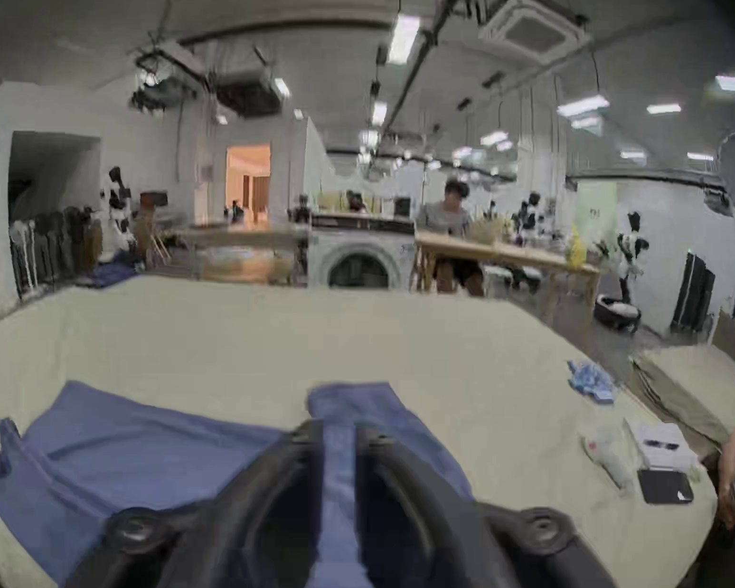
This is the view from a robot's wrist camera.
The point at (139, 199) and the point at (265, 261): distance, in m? About 4.113 metres.
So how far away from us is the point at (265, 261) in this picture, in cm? 207.0 centimetres or so.
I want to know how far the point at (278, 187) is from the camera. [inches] Depth: 227.0 inches.
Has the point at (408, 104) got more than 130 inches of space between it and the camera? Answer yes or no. yes
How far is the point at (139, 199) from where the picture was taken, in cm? Approximately 367.9 centimetres.
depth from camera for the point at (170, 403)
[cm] Roughly 32.4 centimetres.
